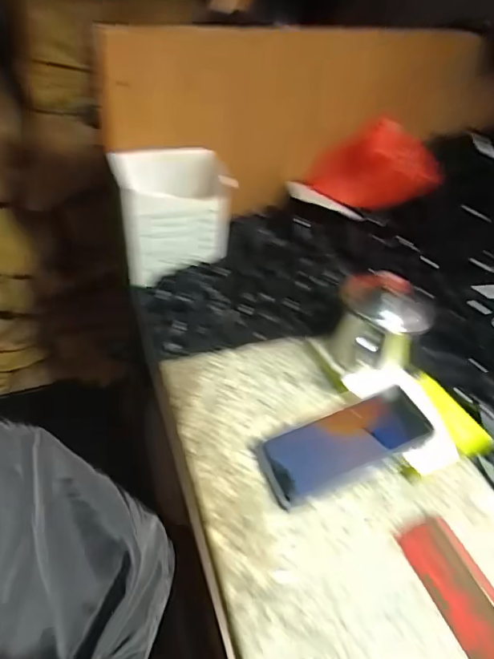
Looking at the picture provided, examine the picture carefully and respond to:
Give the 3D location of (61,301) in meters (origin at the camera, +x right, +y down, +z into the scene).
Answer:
(-0.466, -0.071, 1.127)

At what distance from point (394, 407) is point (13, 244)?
3.035 ft

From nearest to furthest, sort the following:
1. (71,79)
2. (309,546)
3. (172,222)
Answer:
1. (309,546)
2. (172,222)
3. (71,79)

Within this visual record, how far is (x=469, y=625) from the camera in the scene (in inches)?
12.60

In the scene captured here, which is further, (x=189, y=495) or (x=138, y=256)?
(x=138, y=256)

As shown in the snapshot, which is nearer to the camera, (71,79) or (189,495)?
(189,495)

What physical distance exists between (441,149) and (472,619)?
23.81 inches

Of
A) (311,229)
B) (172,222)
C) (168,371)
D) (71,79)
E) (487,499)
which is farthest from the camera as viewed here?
(71,79)

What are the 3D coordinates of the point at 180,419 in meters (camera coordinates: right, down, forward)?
(-0.065, 0.089, 0.441)

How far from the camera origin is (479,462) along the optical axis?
1.399 ft

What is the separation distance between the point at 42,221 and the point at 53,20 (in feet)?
1.223

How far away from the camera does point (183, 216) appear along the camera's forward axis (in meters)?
0.540

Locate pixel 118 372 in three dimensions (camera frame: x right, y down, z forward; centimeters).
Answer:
(-35.3, 11.8, 123.1)

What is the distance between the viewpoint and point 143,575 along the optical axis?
0.868 ft

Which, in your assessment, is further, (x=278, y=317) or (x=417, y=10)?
(x=417, y=10)

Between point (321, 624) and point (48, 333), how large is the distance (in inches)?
41.72

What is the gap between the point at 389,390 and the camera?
442 millimetres

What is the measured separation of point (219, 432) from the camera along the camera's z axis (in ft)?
1.415

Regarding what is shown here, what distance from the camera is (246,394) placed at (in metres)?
0.471

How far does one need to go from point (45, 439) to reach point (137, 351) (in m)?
1.003

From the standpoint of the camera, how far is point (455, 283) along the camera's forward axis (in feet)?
1.824

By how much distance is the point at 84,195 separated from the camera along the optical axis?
2.994ft

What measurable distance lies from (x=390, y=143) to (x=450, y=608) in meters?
0.467
